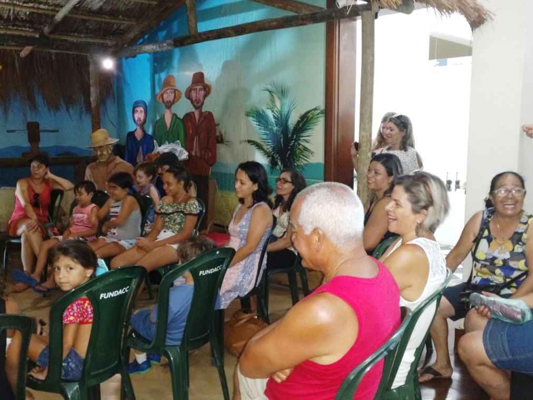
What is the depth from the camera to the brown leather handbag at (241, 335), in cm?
338.9
